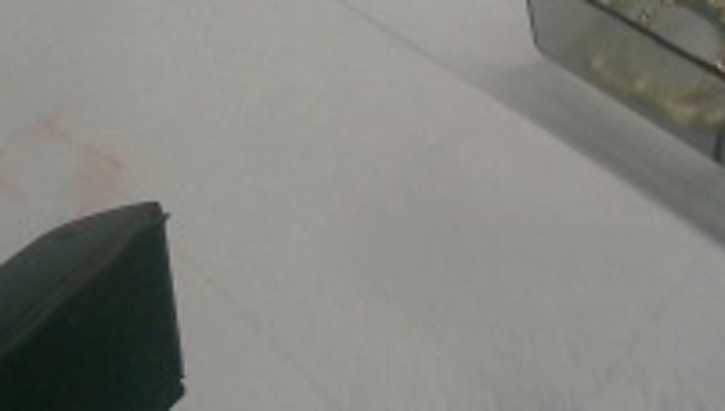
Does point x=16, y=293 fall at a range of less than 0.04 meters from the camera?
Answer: no
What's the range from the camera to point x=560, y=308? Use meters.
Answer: approx. 0.188 meters
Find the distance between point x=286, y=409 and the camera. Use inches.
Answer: approx. 7.8 inches
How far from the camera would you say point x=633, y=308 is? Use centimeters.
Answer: approx. 18.3 centimeters
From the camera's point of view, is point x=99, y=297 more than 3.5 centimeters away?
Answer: yes
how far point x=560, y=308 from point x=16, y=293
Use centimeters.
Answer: approx. 13.9 centimeters
